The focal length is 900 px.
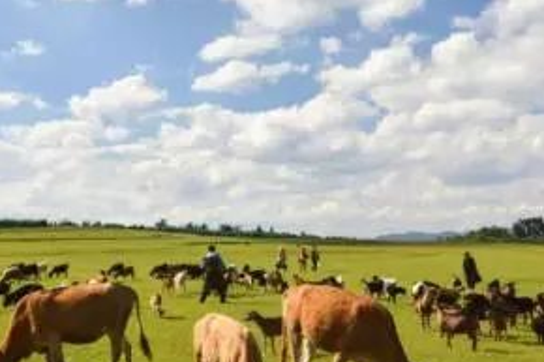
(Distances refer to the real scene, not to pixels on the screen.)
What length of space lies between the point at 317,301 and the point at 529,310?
52.9 ft

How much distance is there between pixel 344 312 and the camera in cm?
1752

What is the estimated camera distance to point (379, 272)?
56.8 m

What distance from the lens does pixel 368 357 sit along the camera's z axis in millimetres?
17145

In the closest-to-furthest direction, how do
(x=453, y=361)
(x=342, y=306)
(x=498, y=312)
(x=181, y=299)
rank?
(x=342, y=306), (x=453, y=361), (x=498, y=312), (x=181, y=299)

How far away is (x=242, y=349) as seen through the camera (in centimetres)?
1502

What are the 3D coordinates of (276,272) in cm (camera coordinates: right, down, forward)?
(28, 463, 4526)

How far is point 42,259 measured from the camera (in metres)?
79.8

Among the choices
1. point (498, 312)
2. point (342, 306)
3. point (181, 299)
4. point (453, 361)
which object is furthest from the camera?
point (181, 299)

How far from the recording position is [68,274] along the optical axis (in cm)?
5964

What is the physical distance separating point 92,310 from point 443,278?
123 feet

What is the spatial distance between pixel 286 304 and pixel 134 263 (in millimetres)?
53708

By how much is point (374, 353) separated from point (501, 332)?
14.2m

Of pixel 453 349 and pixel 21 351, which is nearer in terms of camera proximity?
pixel 21 351

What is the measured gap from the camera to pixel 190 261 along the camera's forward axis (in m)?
70.5

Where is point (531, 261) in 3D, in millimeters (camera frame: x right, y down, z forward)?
(20628, 6441, 69927)

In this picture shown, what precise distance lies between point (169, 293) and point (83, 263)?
98.7 feet

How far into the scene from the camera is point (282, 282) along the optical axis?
44148 millimetres

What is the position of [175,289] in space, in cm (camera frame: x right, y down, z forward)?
(-473, 539, 4501)

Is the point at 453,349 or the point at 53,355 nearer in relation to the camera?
the point at 53,355

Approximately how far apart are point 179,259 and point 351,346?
5789 centimetres

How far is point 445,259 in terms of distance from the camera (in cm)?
7225

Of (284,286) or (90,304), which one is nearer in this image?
(90,304)
